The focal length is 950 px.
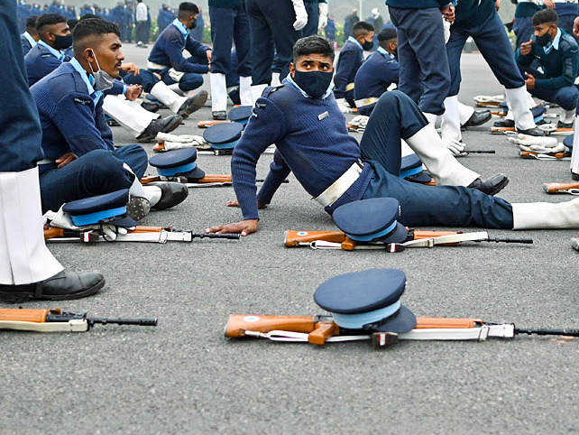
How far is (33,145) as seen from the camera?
3.67 meters

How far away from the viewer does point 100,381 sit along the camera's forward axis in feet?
9.67

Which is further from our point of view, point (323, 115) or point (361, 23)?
point (361, 23)

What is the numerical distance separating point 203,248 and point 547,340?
206cm

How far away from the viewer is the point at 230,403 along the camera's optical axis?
9.04 ft

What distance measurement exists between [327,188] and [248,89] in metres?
5.01

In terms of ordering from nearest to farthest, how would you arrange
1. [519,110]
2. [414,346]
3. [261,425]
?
[261,425], [414,346], [519,110]

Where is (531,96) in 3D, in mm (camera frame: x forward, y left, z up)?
(11151, -2890, 1454)

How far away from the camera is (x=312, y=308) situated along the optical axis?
146 inches

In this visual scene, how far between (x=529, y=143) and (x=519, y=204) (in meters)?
3.39

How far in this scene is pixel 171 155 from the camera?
6777 millimetres

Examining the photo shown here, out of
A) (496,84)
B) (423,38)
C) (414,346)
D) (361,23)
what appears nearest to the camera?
(414,346)

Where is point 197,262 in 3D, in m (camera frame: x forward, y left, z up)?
(4.49, 0.43, -0.21)

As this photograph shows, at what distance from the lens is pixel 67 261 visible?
15.1 ft

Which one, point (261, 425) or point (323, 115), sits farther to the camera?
point (323, 115)

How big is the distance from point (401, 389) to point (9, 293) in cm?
174

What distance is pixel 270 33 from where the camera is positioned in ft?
29.7

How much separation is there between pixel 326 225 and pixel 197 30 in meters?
33.2

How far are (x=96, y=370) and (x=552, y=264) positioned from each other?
88.1 inches

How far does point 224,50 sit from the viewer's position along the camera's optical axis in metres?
10.8

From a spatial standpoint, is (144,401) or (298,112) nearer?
(144,401)

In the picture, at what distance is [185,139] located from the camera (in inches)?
342

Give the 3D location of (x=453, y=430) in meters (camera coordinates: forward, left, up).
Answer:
(2.53, -0.44, -0.58)
